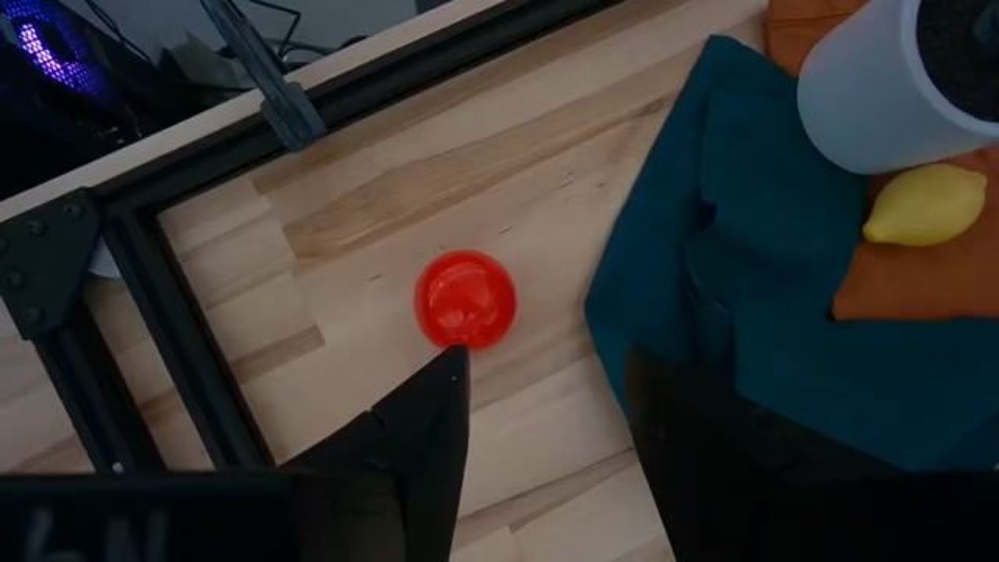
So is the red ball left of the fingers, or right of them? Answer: left
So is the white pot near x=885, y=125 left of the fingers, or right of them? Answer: right
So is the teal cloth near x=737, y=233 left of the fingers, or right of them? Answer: right
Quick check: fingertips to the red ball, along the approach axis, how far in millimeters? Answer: 142 mm
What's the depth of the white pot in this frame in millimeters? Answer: 257 mm
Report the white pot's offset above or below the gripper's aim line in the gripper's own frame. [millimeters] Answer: up: 45 mm
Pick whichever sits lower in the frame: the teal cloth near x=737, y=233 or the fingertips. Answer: the fingertips
